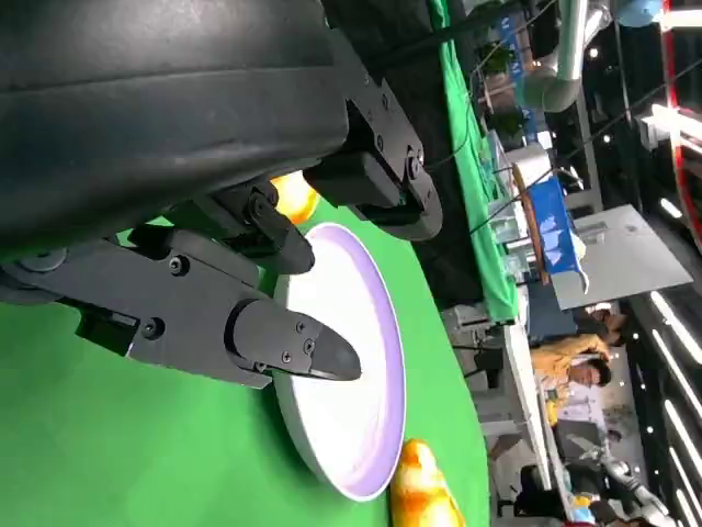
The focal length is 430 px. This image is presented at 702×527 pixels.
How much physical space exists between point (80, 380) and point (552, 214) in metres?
1.074

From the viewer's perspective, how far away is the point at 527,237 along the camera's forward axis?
1.080 m

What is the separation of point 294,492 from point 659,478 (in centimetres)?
638.4

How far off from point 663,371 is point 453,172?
17.513ft

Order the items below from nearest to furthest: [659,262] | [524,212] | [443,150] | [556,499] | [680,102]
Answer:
[443,150] < [524,212] < [659,262] < [556,499] < [680,102]

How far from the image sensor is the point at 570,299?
1290 mm

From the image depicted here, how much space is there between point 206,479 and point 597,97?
6.182 metres

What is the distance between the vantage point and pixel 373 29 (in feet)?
2.736

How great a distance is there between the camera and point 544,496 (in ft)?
8.697

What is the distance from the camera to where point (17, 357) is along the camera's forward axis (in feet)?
0.444

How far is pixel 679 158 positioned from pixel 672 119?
0.463m

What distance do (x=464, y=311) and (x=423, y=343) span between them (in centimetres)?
55.3

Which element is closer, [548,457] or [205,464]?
[205,464]

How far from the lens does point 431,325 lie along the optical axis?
2.078 ft

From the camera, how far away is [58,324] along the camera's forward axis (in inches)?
5.89

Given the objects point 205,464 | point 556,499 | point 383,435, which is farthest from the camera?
point 556,499

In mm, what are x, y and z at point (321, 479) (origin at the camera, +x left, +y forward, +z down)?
(20, 241, 121)

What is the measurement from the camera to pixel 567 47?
4.321 ft

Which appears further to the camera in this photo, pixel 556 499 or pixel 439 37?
pixel 556 499

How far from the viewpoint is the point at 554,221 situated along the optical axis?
1042 mm

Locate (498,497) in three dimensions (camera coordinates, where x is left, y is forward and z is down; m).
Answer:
(-1.111, 3.367, 1.837)

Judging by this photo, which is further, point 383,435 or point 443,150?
point 443,150

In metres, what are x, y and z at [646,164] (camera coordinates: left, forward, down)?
(-3.481, 5.141, -1.220)
